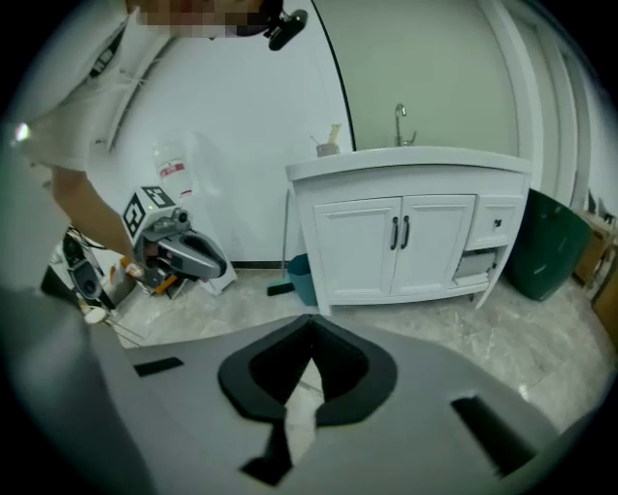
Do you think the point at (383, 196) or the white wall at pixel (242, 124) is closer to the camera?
point at (383, 196)
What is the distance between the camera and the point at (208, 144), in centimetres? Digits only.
86.7
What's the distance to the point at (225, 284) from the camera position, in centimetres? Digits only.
126.5
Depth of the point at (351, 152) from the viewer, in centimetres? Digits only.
33.7
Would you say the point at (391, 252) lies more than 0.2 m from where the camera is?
yes
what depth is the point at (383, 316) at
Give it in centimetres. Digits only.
73.6
